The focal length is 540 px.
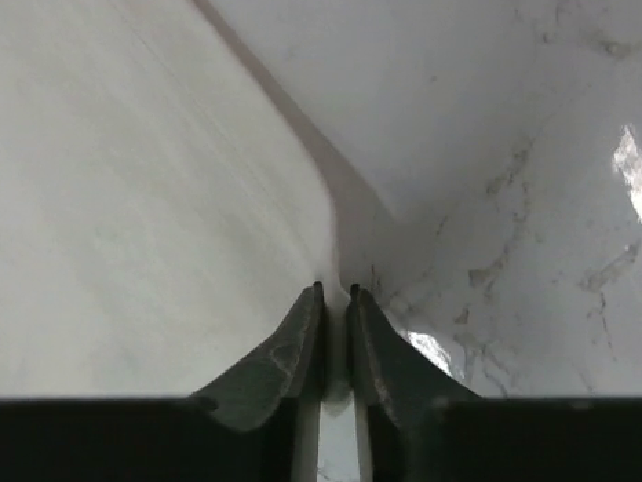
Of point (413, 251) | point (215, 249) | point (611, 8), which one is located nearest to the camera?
point (611, 8)

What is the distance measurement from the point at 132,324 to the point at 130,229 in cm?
3.5

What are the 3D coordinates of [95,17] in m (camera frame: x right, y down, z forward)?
(-0.067, -0.066, 0.159)

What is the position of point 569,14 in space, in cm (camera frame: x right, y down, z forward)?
(5.4, -4.9, 11.3)

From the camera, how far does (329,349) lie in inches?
5.83

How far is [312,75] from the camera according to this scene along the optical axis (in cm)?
13.9

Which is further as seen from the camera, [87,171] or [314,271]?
[87,171]

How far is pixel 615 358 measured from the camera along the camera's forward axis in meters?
0.13

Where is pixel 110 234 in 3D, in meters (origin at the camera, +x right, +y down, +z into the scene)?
(-0.070, -0.002, 0.182)

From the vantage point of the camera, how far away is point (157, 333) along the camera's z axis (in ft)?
0.61

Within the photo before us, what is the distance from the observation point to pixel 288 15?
0.14 m

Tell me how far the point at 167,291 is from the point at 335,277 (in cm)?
6.1

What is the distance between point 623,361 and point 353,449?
8.4cm

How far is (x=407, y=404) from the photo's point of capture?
0.07 meters

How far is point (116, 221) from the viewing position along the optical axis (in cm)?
17.9

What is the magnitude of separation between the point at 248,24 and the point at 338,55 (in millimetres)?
27

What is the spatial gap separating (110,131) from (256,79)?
0.179ft

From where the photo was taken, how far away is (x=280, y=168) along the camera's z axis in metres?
0.15

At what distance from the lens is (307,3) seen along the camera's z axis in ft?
0.44

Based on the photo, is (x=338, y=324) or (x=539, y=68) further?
(x=338, y=324)

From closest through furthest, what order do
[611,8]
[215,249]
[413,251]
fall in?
[611,8]
[413,251]
[215,249]

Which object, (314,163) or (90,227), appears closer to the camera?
(314,163)

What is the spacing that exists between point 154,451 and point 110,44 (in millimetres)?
154
